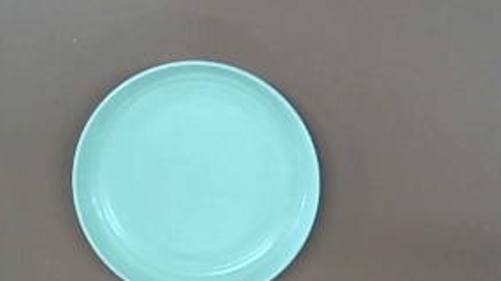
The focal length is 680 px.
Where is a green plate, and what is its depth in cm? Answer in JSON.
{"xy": [195, 165], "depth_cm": 56.4}
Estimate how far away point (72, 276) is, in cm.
59.0
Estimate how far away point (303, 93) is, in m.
0.557
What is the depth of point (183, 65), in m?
0.527
